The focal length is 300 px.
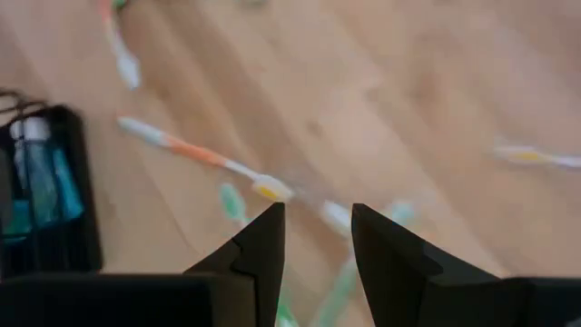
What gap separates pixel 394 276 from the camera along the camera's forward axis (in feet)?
0.23

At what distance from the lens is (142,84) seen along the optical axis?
282mm

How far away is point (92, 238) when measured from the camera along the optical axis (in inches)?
10.03

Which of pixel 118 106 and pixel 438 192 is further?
pixel 118 106

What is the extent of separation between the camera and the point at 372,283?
0.08 meters

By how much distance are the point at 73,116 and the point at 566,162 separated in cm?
42.6

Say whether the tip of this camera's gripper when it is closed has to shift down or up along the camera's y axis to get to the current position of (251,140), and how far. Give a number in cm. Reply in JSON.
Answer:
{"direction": "up", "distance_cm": 4.0}

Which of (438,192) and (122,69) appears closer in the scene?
(438,192)

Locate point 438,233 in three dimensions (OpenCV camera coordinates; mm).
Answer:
(117, 55, 233)

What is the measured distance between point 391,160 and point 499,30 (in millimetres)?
146

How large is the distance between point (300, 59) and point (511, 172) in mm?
198

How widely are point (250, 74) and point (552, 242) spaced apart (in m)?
0.28

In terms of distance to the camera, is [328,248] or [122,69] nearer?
[328,248]

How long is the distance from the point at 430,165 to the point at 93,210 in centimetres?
29.8

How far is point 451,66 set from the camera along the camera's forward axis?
25.0 cm

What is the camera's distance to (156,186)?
10.47 inches

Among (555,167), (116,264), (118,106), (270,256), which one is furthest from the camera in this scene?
(118,106)

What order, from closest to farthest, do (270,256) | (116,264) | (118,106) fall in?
(270,256) < (116,264) < (118,106)

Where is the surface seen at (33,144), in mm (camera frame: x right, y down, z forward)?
(-216, -16, 244)

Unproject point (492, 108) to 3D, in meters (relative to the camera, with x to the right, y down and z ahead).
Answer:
(0.166, -0.046, 0.241)

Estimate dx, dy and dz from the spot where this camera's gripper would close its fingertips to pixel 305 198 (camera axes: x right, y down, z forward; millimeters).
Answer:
(2, 10, 140)

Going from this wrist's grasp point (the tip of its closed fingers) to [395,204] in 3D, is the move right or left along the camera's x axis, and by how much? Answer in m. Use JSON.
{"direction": "right", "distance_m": 0.075}

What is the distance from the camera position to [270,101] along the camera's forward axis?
0.27m

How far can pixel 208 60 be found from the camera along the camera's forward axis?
0.28m

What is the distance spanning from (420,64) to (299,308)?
230 millimetres

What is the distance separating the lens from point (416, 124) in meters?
0.25

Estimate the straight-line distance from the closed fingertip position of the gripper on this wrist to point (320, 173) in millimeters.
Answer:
142
